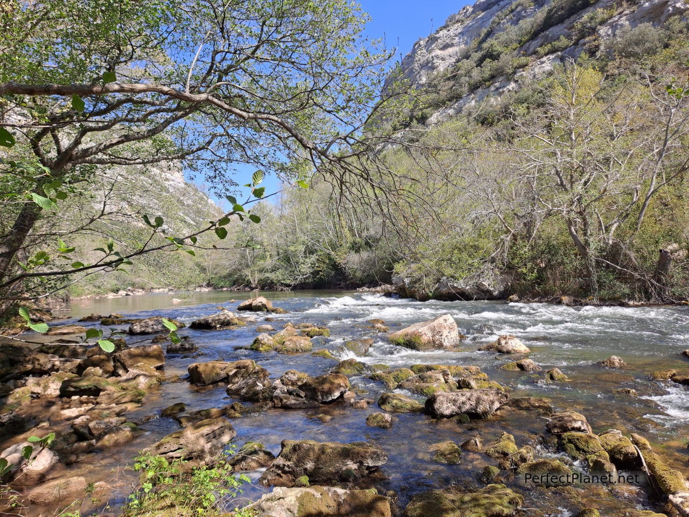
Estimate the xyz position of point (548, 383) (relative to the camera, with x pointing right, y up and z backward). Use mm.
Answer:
(3988, -2433, -7152)

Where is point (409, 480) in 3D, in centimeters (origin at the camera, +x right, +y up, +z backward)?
(76, -258, -425)

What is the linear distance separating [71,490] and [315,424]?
308cm

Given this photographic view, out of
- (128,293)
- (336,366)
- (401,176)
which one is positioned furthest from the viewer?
(128,293)

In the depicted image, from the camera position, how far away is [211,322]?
15016 millimetres

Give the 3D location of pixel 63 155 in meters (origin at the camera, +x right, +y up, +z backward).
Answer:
(-4.47, 1.63, -5.83)

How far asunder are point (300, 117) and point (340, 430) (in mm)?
5066

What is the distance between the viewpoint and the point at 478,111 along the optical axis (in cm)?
246

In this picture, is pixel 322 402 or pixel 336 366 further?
pixel 336 366

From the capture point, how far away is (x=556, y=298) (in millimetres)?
16438

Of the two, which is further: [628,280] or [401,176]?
[628,280]

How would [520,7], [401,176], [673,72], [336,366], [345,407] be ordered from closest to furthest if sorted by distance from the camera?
1. [401,176]
2. [345,407]
3. [336,366]
4. [673,72]
5. [520,7]

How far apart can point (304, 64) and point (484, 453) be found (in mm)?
5333

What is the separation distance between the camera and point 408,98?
12.6ft

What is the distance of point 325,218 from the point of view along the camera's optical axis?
2373 cm

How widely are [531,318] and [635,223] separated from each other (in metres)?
6.39

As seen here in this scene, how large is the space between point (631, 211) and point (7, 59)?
763 inches

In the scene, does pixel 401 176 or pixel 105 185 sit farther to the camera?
pixel 105 185

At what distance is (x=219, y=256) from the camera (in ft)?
131

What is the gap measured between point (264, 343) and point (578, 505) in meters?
8.49

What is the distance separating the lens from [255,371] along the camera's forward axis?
7.57 metres

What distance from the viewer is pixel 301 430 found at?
5586 millimetres

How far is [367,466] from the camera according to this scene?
4.41 meters
